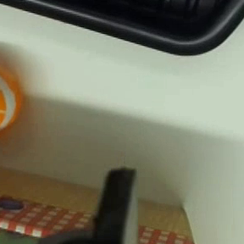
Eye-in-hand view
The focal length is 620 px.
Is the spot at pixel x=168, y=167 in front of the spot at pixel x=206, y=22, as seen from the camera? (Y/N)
N.

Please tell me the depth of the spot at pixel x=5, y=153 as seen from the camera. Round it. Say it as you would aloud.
Forty-nine centimetres.

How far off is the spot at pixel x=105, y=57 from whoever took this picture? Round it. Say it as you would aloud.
Forty-four centimetres.

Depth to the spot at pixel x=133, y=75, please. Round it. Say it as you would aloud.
Forty-four centimetres.

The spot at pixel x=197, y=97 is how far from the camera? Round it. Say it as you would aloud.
Forty-three centimetres.

